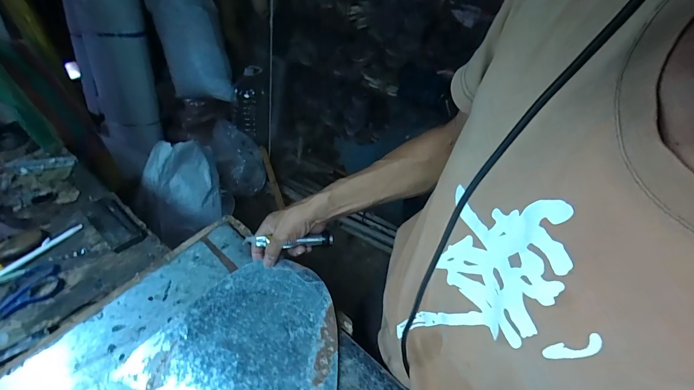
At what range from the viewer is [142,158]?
1584 millimetres

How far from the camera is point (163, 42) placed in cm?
167.2

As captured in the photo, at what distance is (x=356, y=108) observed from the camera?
5.418ft

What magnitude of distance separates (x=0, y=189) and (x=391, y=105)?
4.453 feet

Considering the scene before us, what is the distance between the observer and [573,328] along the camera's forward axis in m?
0.193

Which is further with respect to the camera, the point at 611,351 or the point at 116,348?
the point at 116,348

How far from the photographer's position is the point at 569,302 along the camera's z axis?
193mm

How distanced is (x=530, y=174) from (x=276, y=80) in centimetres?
172.3

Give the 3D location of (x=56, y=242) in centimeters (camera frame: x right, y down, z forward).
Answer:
(-52.7, 8.5, 59.1)

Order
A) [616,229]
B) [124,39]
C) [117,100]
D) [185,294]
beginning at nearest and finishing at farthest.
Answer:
[616,229] < [185,294] < [124,39] < [117,100]

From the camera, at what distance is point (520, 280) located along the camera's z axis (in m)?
0.227

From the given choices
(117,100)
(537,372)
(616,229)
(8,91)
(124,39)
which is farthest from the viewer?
(117,100)

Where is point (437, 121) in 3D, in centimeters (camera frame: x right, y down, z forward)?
(41.7, -33.6, 149.5)

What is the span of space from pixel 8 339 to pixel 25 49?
768 millimetres

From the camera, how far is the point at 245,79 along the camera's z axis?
1691mm

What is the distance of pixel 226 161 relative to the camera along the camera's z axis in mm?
1734

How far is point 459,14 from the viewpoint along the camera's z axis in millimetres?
1220

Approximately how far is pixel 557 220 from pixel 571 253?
0.068 ft

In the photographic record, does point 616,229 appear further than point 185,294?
No

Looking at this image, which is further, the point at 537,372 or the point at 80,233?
the point at 80,233

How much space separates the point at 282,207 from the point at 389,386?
1.462 metres

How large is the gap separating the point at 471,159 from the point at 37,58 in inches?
45.83

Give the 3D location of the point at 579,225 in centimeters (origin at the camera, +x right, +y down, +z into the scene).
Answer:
(13.4, 1.7, 18.8)
